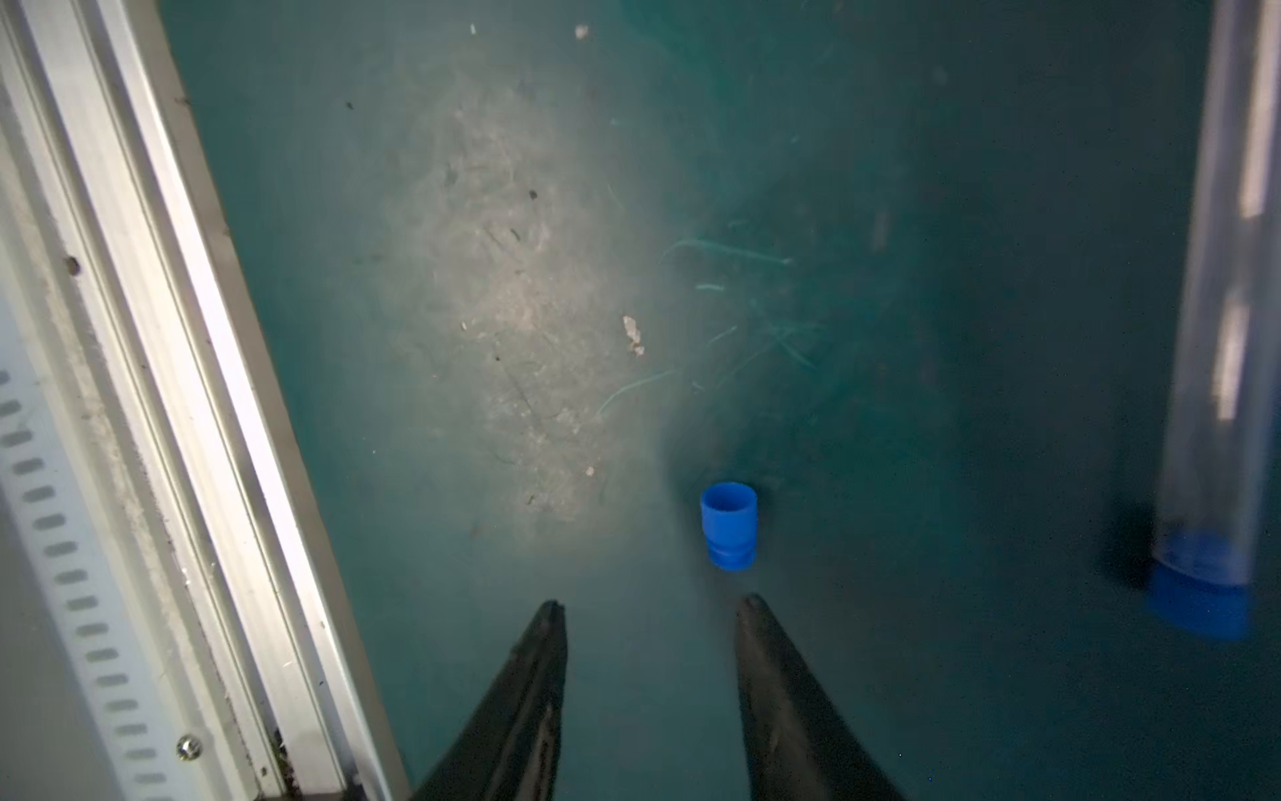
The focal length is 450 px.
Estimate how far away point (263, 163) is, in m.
0.143
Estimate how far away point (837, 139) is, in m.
0.115
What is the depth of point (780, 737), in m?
0.060
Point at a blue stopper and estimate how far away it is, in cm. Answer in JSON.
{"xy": [727, 502], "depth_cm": 12.6}
